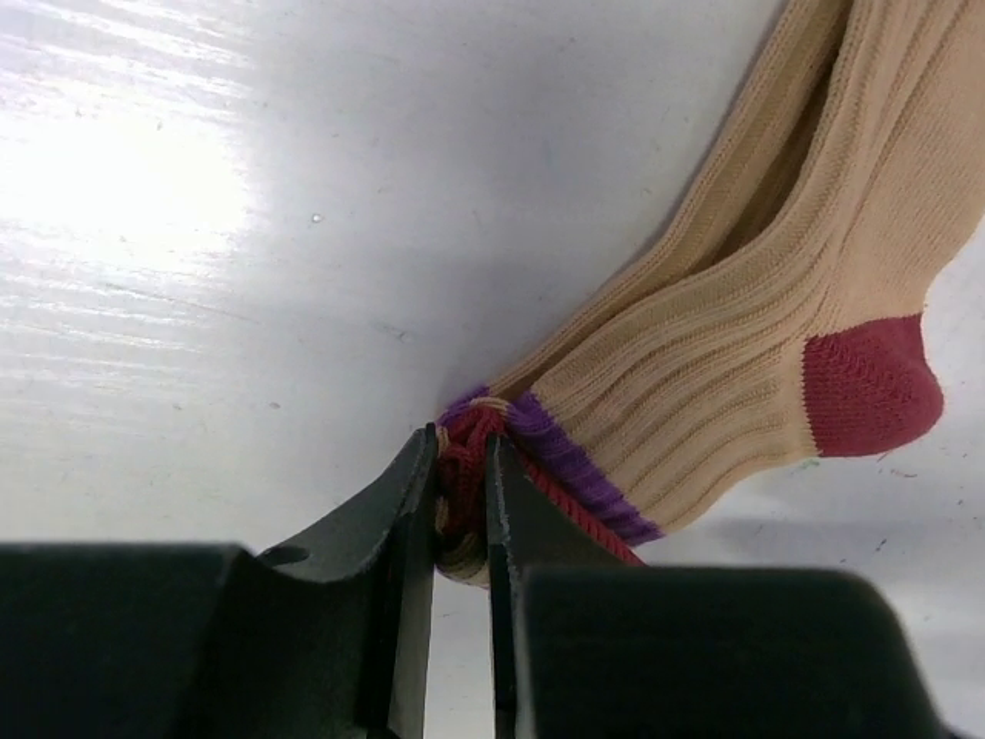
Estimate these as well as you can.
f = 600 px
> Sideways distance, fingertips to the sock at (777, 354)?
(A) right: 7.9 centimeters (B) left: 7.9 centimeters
A
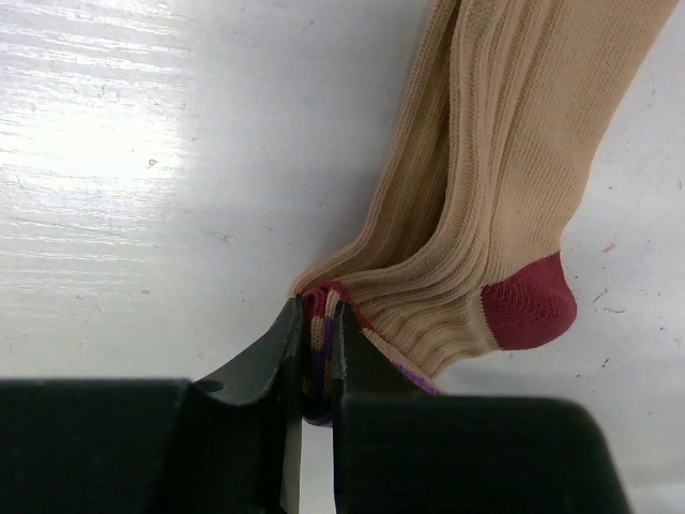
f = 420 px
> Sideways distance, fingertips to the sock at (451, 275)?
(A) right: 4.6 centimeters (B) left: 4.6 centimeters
A
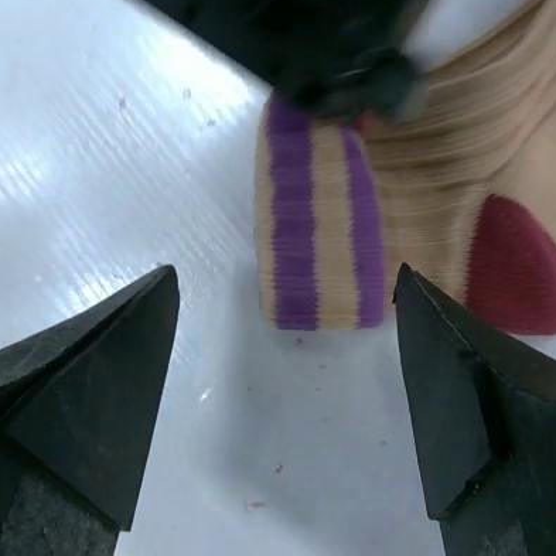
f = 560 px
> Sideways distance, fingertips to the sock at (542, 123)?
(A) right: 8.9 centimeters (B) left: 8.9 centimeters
A
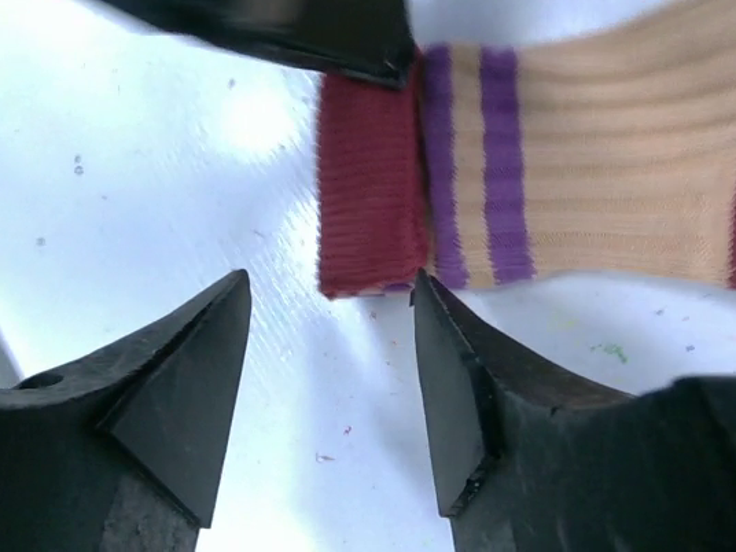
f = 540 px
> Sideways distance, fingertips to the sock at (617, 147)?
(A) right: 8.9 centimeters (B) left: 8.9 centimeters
A
